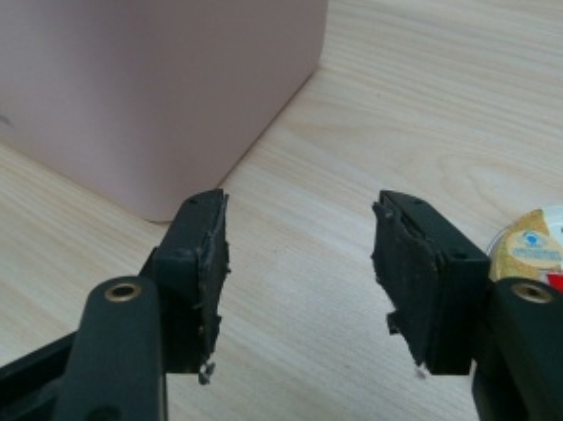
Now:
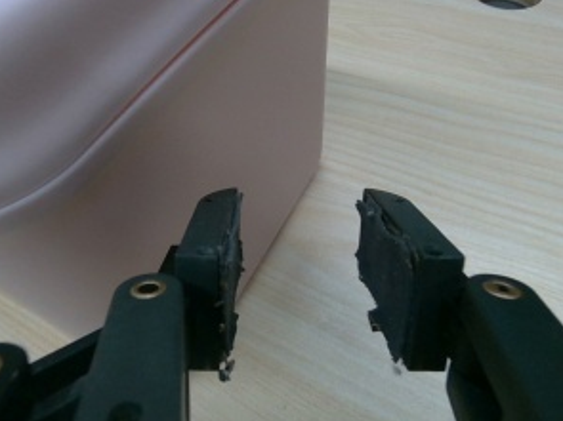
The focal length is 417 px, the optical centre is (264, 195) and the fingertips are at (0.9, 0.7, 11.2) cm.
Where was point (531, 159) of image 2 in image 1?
[518, 72]
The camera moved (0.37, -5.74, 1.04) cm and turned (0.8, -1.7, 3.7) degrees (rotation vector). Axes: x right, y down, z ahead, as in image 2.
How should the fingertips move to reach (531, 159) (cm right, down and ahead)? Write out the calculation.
In image 1: (518, 72)
Lens distortion: small
Without the rotation = (518, 72) rotated by (-0.8, 1.7, -3.7) degrees = (526, 59)
Shift in y = 59 - 159 = -100 px
Pixels from centre = 59 - 195 = -136 px
Depth = (focal length * move down - pixels from centre * move ahead) / shift = (417 * (-5.74) - (-136) * 1.04) / (-100) = (-2393.58 - (-141.44)) / (-100) = -2252.14 / (-100) = 22.5 cm
Right of the camera ~ 14.6 cm
Down from the camera ~ -2.0 cm
From the fingertips = (right, down, depth) - fingertips = (14.6, -2.0, 22.5) - (0.9, 0.7, 11.2) = (13.7, -2.7, 11.3) cm
Between the fingers? no
